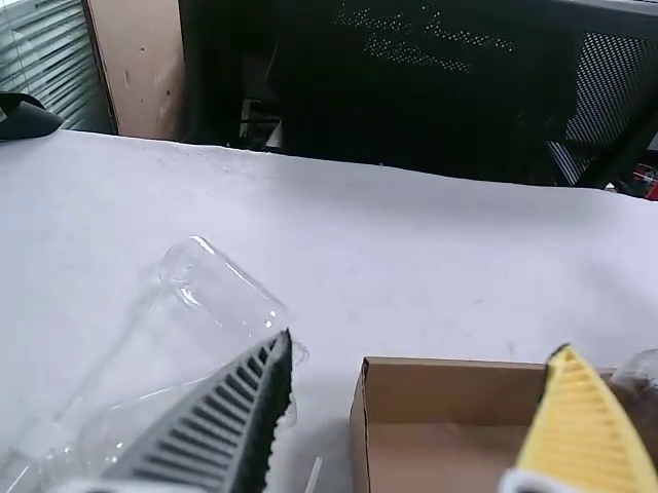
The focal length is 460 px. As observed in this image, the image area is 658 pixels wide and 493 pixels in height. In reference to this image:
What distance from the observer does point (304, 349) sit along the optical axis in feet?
0.937

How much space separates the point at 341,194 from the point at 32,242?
0.244m

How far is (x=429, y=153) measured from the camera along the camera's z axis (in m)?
0.563

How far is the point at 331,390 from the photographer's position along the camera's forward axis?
0.874 feet

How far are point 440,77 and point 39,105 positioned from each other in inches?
15.87

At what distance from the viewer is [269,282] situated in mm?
326

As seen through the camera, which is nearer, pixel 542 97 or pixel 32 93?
pixel 542 97

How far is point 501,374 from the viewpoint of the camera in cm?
23.4

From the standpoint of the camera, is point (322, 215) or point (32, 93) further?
point (32, 93)

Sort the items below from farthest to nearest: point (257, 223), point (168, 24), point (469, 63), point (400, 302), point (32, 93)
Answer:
point (168, 24) → point (32, 93) → point (469, 63) → point (257, 223) → point (400, 302)

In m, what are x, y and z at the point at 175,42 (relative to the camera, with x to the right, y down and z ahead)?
(-0.359, -0.476, 1.080)

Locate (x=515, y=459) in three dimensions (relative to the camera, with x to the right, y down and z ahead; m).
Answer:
(0.098, 0.112, 0.245)

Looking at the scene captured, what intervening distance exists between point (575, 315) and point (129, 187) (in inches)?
14.40

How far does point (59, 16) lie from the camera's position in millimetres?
831

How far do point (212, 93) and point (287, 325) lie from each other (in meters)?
1.234

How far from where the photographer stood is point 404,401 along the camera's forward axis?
0.245 meters

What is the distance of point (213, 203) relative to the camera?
389 millimetres

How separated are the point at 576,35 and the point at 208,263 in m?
0.393

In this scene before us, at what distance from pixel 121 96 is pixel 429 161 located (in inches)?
24.30

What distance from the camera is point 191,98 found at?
1221 mm

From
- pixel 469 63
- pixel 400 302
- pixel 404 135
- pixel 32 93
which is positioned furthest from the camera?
pixel 32 93

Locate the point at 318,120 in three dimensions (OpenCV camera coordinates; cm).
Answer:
(-1.4, -15.3, 56.0)

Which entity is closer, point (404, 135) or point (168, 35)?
point (404, 135)
